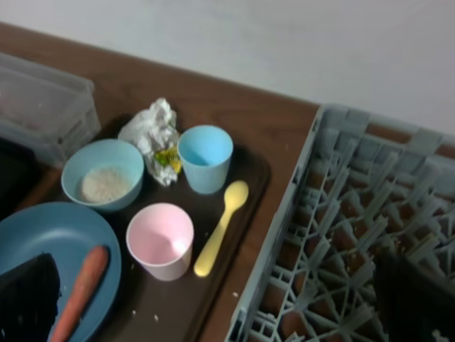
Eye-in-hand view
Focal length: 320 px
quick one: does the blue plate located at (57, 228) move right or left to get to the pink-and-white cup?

right

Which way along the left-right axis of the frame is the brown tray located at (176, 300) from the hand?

left

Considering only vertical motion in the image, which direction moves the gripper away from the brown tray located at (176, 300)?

up

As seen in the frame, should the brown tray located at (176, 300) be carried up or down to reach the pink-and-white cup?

up

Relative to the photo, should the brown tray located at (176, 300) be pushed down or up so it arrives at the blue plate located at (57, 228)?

up

